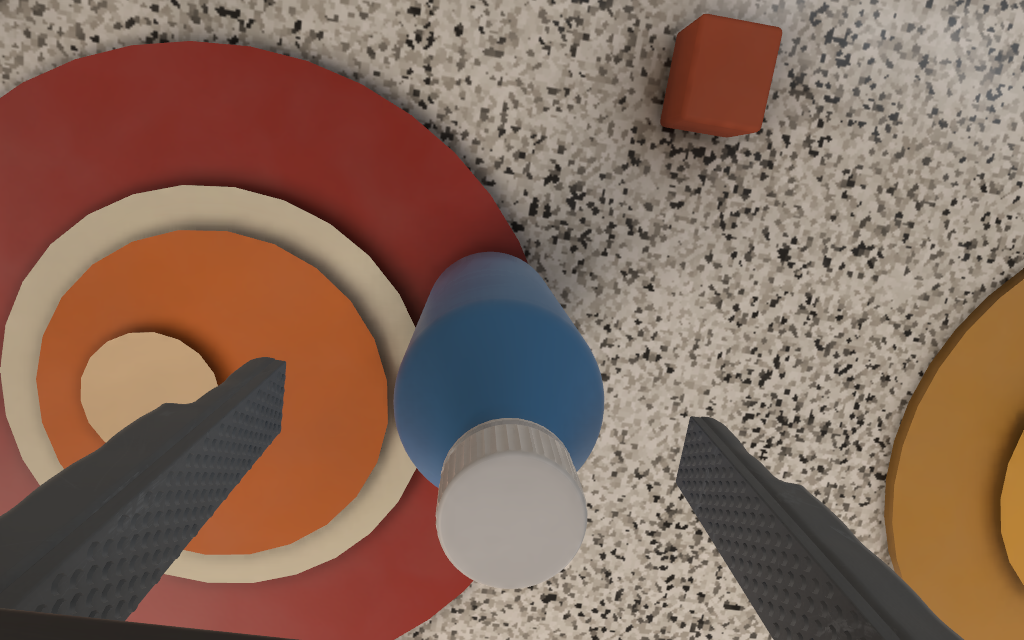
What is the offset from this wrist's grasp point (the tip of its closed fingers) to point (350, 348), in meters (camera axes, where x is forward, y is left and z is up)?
(0.128, 0.076, 0.018)

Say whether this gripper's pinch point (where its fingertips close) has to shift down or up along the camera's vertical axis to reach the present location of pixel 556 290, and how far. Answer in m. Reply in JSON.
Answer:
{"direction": "up", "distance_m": 0.050}

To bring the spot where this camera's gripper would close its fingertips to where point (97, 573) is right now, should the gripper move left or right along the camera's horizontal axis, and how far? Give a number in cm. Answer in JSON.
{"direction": "left", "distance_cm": 5.9}

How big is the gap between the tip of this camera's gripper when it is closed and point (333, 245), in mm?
164

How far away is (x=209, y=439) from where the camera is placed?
14.2 centimetres

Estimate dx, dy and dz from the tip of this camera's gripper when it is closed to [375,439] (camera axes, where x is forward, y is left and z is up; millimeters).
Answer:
(139, 66, -31)

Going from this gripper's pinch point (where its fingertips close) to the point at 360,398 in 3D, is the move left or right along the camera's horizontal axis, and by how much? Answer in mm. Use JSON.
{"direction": "left", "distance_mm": 73}

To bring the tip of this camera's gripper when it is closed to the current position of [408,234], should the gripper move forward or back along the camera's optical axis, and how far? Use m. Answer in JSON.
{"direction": "forward", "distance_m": 0.131}

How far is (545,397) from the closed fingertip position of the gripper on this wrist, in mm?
42

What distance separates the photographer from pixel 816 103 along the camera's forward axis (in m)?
0.342

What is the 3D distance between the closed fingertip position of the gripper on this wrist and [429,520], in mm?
190

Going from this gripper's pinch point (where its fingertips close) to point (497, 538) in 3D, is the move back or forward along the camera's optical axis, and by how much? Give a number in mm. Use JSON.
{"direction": "back", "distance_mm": 72}

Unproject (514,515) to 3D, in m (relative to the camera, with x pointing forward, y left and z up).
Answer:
(0.133, -0.001, -0.041)

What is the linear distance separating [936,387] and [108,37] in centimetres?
48.5

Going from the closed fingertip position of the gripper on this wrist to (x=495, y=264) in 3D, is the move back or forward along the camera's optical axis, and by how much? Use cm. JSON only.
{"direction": "forward", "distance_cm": 7.7}

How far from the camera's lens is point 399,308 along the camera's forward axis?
33.6cm

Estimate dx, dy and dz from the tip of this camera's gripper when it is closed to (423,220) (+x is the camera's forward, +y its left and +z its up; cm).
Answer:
(13.0, 3.9, 8.6)

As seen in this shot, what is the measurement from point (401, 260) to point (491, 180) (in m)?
0.064

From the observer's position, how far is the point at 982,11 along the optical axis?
336 millimetres

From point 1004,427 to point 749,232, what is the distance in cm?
19.8
